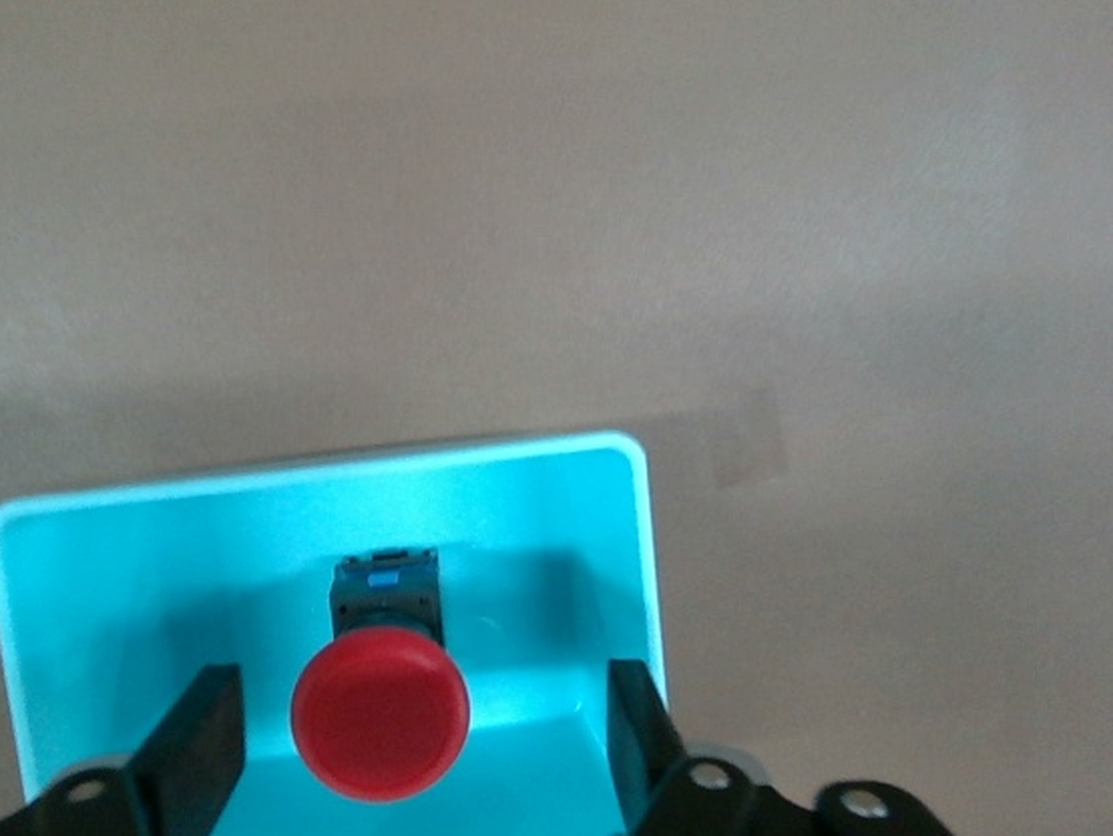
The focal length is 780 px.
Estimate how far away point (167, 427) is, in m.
0.231
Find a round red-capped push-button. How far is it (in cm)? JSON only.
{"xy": [378, 702], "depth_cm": 16.1}
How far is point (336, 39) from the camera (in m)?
0.227
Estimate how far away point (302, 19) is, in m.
0.226
